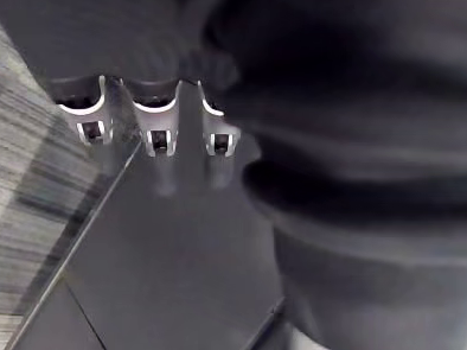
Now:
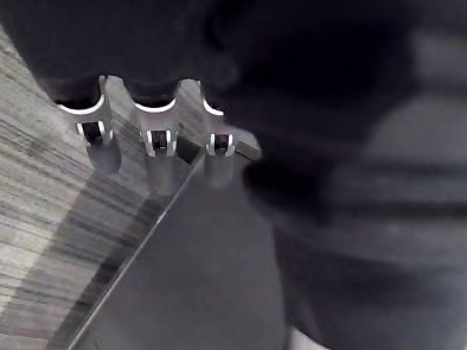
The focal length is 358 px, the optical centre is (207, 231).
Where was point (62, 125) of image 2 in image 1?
[17, 64]
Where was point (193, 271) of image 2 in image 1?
[164, 211]
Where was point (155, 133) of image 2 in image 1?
on the gripper
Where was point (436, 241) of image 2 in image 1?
on the gripper
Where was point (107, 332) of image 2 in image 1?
[80, 277]
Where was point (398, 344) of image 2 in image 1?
on the gripper
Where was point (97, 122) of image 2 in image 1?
on the gripper
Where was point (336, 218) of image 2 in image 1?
on the gripper
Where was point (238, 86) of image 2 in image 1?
on the gripper
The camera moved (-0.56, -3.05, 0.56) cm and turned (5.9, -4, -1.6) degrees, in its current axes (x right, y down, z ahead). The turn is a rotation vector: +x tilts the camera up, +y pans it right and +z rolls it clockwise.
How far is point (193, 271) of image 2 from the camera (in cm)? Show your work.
Same point in image 1: (164, 211)
Lens distortion: small
Without the rotation = (164, 211) rotated by (-5.9, 4, 1.6) degrees = (189, 247)
Shift in y = 247 − 271 = -24 px
Pixels from centre = 247 − 231 = 16 px
Depth = (focal length × move down − pixels from centre × move ahead) / shift = (358 × (-3.05) − 16 × 0.56) / (-24) = (-1091.9 − 8.96) / (-24) = -1100.86 / (-24) = 45.9 cm
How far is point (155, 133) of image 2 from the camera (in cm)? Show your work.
Same point in image 1: it moves with the camera, so can't triangulate
Estimated depth ≈ 15.2 cm
